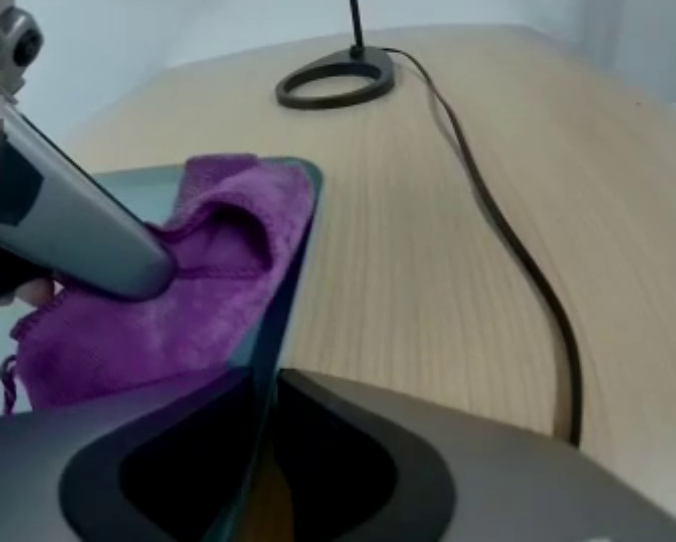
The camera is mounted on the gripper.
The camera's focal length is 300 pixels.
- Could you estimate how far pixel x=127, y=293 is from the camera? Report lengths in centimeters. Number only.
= 8.7
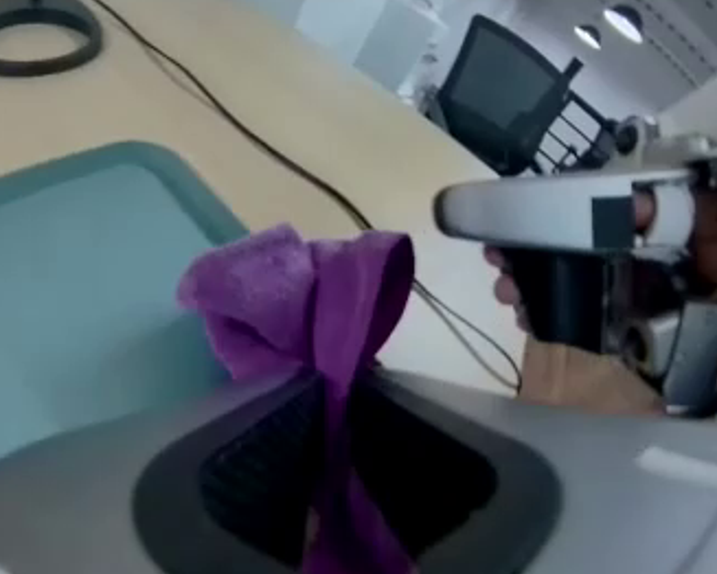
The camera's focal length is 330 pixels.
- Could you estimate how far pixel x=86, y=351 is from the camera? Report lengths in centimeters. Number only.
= 12.3
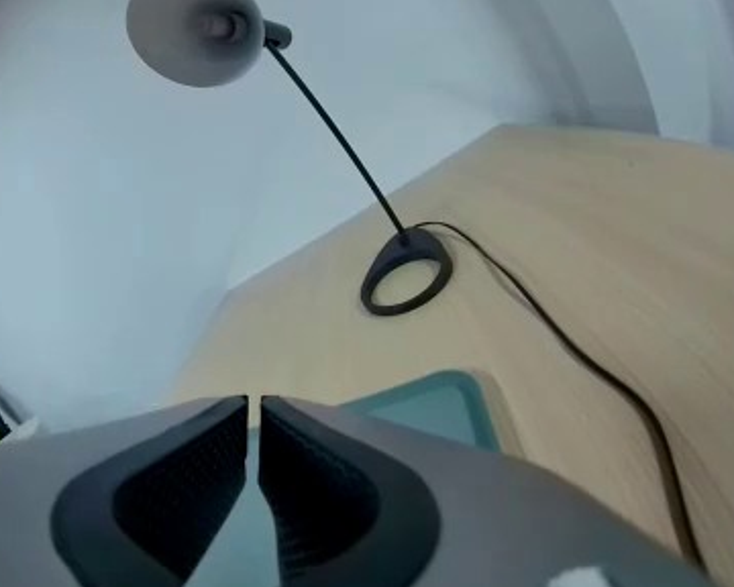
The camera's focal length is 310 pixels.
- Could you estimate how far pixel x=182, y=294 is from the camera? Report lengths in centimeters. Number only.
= 94.8
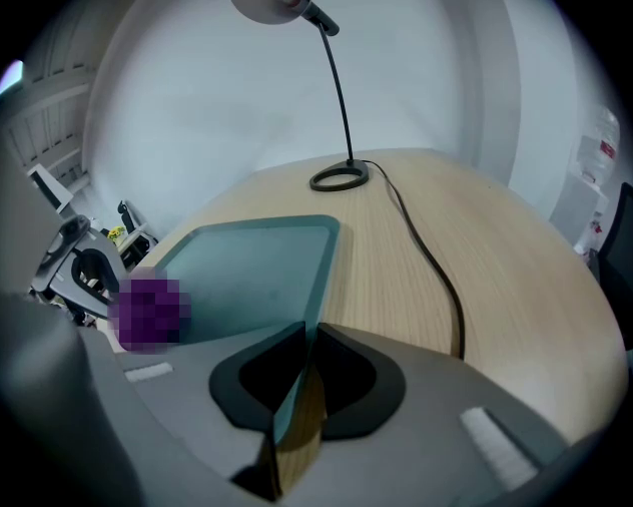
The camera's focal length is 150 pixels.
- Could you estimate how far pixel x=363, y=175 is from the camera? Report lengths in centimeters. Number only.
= 30.5
